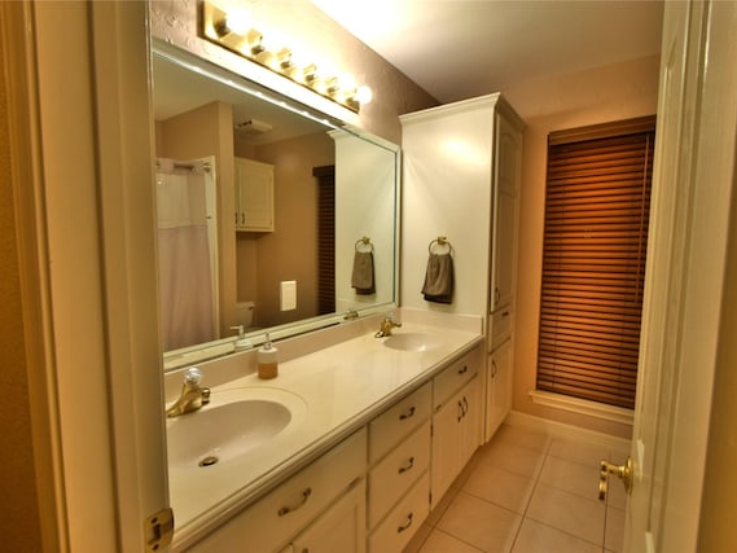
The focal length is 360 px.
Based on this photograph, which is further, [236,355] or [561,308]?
[561,308]

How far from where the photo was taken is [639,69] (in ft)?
7.02

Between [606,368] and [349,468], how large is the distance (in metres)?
2.02

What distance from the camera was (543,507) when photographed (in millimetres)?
1899

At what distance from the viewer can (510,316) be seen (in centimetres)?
247

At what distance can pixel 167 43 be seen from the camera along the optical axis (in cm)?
109

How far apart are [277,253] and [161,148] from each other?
621 mm

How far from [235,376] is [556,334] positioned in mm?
2095

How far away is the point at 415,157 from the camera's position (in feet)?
7.31

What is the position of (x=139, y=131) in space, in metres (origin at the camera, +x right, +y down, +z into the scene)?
(-0.26, -0.17, 0.41)

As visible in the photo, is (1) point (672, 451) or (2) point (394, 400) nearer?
(1) point (672, 451)

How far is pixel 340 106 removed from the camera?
1.76 m

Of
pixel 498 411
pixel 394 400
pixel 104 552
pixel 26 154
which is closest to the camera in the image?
pixel 26 154

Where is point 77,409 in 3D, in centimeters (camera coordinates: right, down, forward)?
(-31, 14, 38)

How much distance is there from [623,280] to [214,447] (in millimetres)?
2370

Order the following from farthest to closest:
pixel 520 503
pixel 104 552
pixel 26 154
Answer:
pixel 520 503 > pixel 104 552 > pixel 26 154

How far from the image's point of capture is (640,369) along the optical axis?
0.84m

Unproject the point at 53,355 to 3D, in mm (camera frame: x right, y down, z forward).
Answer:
(-324, 81, 363)

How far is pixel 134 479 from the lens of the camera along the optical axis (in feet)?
1.40

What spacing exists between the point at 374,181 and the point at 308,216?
0.56 meters

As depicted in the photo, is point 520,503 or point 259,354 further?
point 520,503

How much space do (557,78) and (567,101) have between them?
0.17 m

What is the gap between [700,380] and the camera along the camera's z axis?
29 cm
